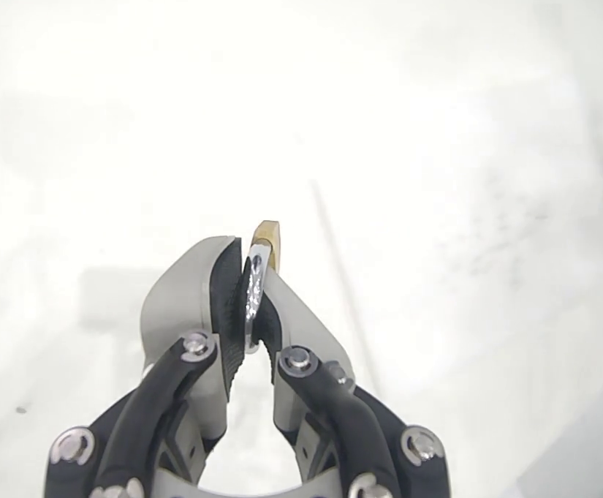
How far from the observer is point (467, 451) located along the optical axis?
282 mm

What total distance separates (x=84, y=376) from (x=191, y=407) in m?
0.134

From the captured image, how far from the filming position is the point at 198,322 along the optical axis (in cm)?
9.2

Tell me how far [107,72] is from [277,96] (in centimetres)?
10.3

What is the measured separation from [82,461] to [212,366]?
3.3 cm

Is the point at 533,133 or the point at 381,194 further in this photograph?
the point at 533,133

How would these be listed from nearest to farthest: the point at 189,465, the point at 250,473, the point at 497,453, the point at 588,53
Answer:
1. the point at 189,465
2. the point at 250,473
3. the point at 497,453
4. the point at 588,53

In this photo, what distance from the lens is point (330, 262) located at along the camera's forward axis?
0.786 feet

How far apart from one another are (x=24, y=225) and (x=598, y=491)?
2.119 m

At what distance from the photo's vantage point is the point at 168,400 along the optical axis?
0.243 feet

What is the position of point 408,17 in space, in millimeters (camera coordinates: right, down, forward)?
(81, -176, 283)

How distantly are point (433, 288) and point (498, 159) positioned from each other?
0.414ft

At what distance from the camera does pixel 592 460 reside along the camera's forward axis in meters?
1.405

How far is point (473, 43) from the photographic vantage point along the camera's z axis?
309 mm

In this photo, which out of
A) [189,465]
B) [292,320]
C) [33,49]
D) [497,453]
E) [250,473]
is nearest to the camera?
[189,465]

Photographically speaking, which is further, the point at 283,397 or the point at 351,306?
the point at 351,306

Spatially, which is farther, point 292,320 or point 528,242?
point 528,242

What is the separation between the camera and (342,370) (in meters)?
0.094

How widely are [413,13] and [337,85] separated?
0.098m

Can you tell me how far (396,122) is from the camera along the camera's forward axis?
26.9cm

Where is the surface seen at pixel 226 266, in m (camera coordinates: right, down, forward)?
(-0.024, 0.005, 0.108)

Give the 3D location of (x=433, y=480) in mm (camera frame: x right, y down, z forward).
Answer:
(27, 47, 70)

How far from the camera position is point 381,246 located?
0.256m
